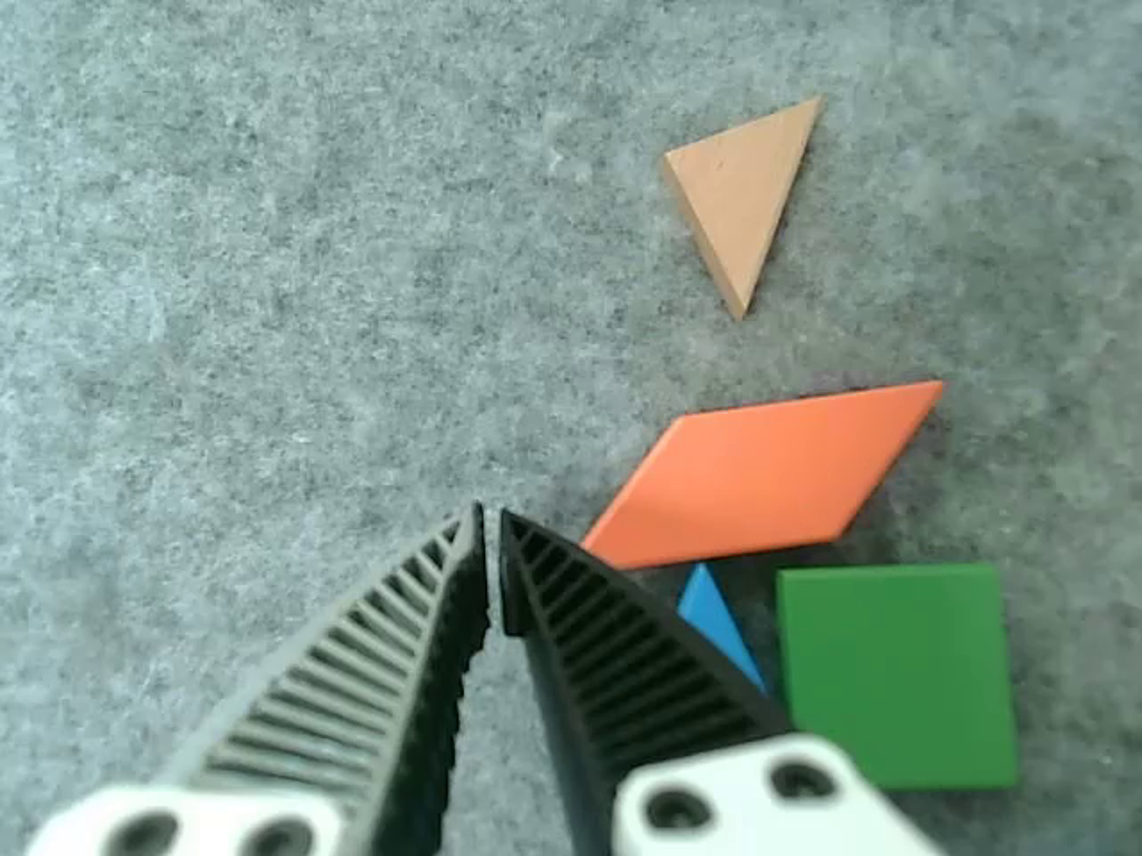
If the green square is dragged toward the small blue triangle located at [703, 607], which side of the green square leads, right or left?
left

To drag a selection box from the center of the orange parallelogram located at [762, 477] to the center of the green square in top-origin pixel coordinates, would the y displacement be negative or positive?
positive

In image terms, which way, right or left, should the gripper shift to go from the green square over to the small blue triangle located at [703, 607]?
left

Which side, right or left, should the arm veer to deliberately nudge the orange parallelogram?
right

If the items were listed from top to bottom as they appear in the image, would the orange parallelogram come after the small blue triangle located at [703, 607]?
no

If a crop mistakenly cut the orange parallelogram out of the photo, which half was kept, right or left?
left

